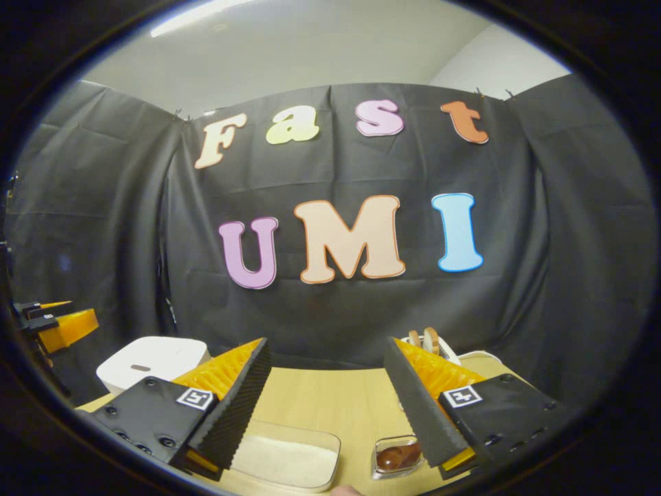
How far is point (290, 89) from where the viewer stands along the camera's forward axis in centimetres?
91.2

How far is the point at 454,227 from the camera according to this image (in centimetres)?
74.3

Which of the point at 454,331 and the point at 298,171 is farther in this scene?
the point at 298,171

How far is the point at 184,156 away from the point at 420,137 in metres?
1.21

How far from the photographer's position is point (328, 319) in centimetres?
80.0

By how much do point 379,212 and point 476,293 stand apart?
519mm

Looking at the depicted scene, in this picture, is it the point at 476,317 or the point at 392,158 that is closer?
the point at 476,317

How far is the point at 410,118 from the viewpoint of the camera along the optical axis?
80.4 centimetres

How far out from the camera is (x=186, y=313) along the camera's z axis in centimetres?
81.3

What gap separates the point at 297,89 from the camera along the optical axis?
2.891 feet

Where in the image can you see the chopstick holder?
(382,472)

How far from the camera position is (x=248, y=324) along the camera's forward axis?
0.84 metres

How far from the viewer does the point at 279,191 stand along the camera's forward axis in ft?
2.75

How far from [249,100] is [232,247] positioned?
94.8 centimetres

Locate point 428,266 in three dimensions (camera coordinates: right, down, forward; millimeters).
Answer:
(363, 78, 759)

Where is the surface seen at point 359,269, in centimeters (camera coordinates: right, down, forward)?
(10.7, 8.9, 79.8)

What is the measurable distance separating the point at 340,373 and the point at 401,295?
38.5 cm

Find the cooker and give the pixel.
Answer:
(151, 358)

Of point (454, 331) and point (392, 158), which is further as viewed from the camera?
point (392, 158)
